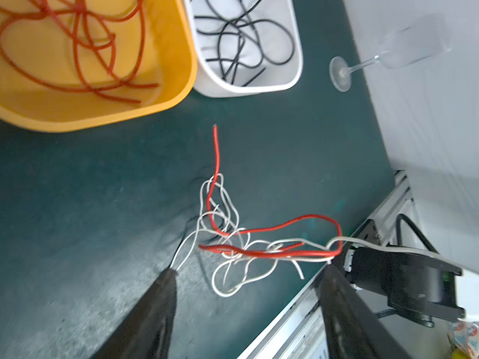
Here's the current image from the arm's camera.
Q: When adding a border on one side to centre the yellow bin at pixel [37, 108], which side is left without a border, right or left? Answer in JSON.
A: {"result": "right"}
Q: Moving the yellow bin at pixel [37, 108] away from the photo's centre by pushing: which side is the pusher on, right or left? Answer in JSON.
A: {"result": "right"}
